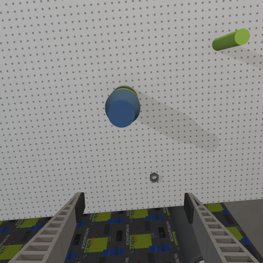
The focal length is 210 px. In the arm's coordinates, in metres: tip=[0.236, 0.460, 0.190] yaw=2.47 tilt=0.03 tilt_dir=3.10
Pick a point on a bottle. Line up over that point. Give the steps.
Bottle: pixel (122, 108)
Spot straight below the gripper: (131, 125)
Gap right in the image ≈ -0.011 m
Gap up in the image ≈ 0.054 m
Image right, in the arm's axes = (cos(yaw), sin(yaw)) = (cos(2.47), sin(2.47)) = (-0.783, 0.622)
Image up, in the arm's axes = (-sin(yaw), cos(yaw)) = (-0.622, -0.783)
Move = gap right * image right + gap up * image up = -0.011 * (-0.783, 0.622) + 0.054 * (-0.622, -0.783) = (-0.025, -0.049) m
Goal = tip + move = (0.236, 0.460) + (-0.025, -0.049) = (0.211, 0.411) m
Length of the move = sqrt((-0.025)^2 + (-0.049)^2) = 0.055 m
Lined up already (within 0.02 m)? 0.055 >= 0.02, so no
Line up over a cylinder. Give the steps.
Cylinder: pixel (231, 40)
Spot straight below the gripper: (131, 125)
Gap right in the image ≈ 0.134 m
Gap up in the image ≈ 0.133 m
Image right, in the arm's axes = (cos(yaw), sin(yaw)) = (cos(2.47), sin(2.47)) = (-0.783, 0.622)
Image up, in the arm's axes = (-sin(yaw), cos(yaw)) = (-0.622, -0.783)
Move = gap right * image right + gap up * image up = 0.134 * (-0.783, 0.622) + 0.133 * (-0.622, -0.783) = (-0.188, -0.021) m
Goal = tip + move = (0.236, 0.460) + (-0.188, -0.021) = (0.048, 0.439) m
Length of the move = sqrt((-0.188)^2 + (-0.021)^2) = 0.189 m
Lined up already (within 0.02 m)? 0.189 >= 0.02, so no
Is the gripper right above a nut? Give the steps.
Nut: pixel (154, 180)
Spot straight below the gripper: (131, 125)
Gap right in the image ≈ 0.044 m
Gap up in the image ≈ -0.109 m
Image right, in the arm's axes = (cos(yaw), sin(yaw)) = (cos(2.47), sin(2.47)) = (-0.783, 0.622)
Image up, in the arm's axes = (-sin(yaw), cos(yaw)) = (-0.622, -0.783)
Move = gap right * image right + gap up * image up = 0.044 * (-0.783, 0.622) + (-0.109) * (-0.622, -0.783) = (0.033, 0.113) m
Goal = tip + move = (0.236, 0.460) + (0.033, 0.113) = (0.269, 0.573) m
Length of the move = sqrt(0.033^2 + 0.113^2) = 0.118 m
Lined up (within 0.02 m)? 0.118 >= 0.02, so no
